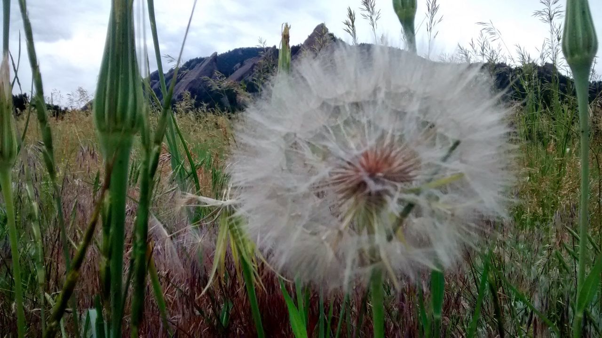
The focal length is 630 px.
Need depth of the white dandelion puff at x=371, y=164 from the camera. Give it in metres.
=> 0.20 m
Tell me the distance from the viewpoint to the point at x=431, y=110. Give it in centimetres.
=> 21 cm
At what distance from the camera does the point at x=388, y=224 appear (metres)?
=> 0.19 m
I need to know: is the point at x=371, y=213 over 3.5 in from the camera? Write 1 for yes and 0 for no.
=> 1
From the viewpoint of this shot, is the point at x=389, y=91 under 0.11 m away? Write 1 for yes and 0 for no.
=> 0
